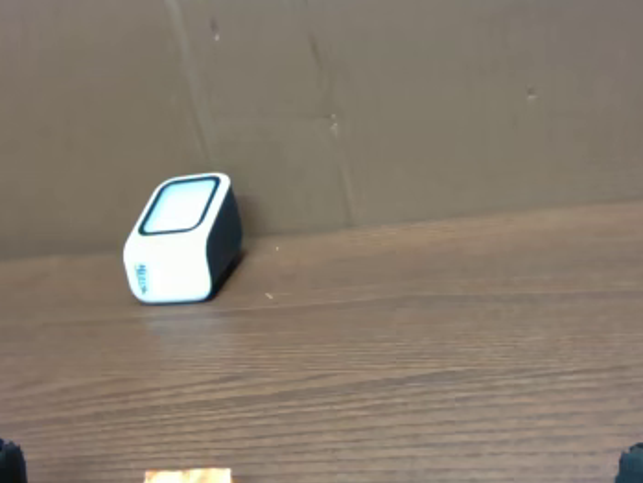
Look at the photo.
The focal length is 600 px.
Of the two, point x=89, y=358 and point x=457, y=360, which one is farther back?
Point x=89, y=358

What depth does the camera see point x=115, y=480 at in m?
0.374 m

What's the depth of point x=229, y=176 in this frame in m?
0.682 m

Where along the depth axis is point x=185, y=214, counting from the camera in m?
0.591 m

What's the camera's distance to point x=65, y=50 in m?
0.666 m

